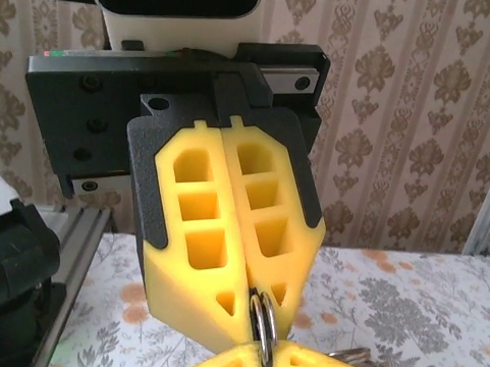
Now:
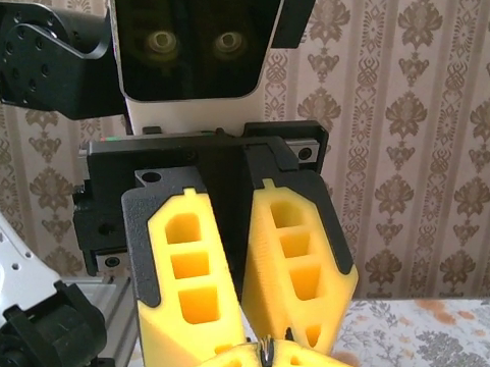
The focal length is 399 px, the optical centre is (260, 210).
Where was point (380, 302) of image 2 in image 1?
[329, 249]
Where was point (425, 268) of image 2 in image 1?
[374, 222]
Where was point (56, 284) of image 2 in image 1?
[13, 202]
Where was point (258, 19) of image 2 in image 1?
moved
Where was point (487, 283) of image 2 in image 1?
[427, 240]
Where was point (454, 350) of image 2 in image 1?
[392, 295]
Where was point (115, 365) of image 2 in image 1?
[66, 290]
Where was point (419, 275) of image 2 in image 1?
[367, 228]
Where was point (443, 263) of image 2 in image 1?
[391, 218]
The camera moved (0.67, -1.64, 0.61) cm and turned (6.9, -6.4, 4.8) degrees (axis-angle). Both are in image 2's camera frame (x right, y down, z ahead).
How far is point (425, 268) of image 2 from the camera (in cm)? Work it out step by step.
Same point in image 1: (374, 222)
Lens distortion: small
Without the rotation = (374, 222) rotated by (-6.9, 6.4, -4.8) degrees = (428, 260)
Shift in y = 260 − 268 = -8 px, too small to triangulate
Depth ≈ 72.9 cm
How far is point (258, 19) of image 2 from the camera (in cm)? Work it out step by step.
Same point in image 1: it moved, so can't triangulate
Depth ≈ 11.2 cm
